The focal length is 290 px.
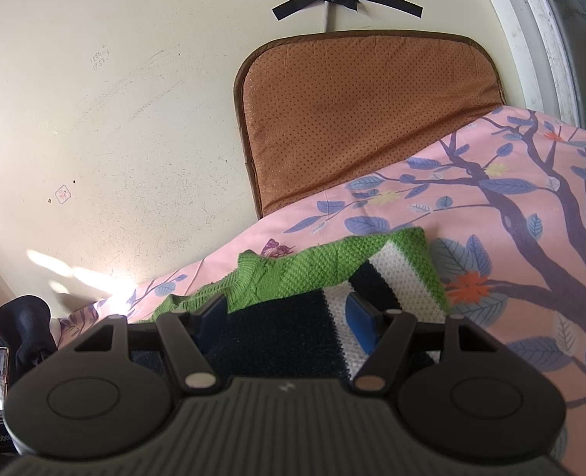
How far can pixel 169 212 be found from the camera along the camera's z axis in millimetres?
378

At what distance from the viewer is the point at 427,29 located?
0.274m

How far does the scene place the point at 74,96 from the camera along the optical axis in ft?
0.928

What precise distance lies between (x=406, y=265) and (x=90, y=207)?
0.439 m

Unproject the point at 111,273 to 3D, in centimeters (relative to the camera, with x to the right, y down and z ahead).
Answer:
(-31.2, 6.3, 42.2)

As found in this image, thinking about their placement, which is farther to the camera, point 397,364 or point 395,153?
point 395,153

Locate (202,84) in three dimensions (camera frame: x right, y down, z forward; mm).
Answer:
(-109, -188, 302)

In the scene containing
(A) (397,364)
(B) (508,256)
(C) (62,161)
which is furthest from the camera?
(C) (62,161)

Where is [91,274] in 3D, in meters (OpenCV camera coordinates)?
(-0.363, 0.068, 0.423)

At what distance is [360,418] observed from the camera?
0.150 ft

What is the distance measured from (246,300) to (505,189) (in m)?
0.228

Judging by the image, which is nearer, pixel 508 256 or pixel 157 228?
pixel 508 256

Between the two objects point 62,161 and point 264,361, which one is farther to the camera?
point 62,161

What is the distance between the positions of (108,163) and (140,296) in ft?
0.689

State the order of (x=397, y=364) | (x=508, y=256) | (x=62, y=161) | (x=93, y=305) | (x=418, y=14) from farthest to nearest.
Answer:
(x=93, y=305) > (x=62, y=161) > (x=418, y=14) > (x=508, y=256) > (x=397, y=364)

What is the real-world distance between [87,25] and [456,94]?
516 mm

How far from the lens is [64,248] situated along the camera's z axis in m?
0.395

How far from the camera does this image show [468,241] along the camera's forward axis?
16.3cm

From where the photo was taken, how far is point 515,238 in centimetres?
14.3

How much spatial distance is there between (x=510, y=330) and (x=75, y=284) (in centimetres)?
62.2

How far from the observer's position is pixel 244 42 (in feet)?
0.924

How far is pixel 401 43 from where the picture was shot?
0.272 m

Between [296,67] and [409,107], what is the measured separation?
0.146 m
